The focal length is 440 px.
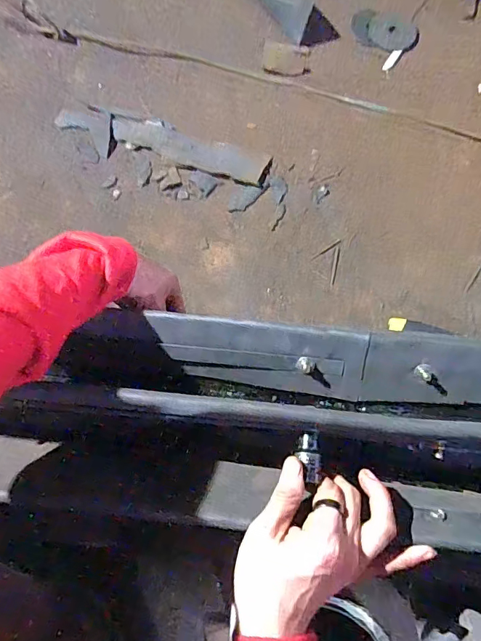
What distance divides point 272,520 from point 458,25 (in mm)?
911

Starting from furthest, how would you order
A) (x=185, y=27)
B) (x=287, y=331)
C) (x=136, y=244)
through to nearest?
(x=185, y=27) > (x=136, y=244) > (x=287, y=331)

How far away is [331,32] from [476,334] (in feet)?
1.934

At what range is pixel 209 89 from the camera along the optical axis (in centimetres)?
78.8

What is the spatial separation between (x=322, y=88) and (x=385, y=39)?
0.513 feet

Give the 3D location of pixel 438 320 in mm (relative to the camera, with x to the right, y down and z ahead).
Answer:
(311, -1, 691)

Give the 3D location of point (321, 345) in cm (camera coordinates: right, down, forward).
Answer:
(7.2, 2.2, 39.2)

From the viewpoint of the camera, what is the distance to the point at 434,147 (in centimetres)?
76.2

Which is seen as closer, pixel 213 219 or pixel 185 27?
pixel 213 219

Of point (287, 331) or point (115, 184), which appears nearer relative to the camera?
point (287, 331)

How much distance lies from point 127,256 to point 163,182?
0.393 meters

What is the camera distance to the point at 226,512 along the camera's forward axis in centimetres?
34.2

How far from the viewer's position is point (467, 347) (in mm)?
385

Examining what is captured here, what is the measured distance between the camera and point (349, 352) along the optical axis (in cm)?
39.4

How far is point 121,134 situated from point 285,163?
286mm

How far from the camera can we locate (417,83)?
782 millimetres

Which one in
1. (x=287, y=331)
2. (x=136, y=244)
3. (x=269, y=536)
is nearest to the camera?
(x=269, y=536)

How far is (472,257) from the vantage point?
2.355 ft

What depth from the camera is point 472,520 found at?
1.126 feet

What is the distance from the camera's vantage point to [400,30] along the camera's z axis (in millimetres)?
795

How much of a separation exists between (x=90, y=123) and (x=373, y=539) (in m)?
0.763

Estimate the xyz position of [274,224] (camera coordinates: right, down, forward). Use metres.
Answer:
(0.056, -0.159, 0.727)

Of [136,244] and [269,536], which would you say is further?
[136,244]
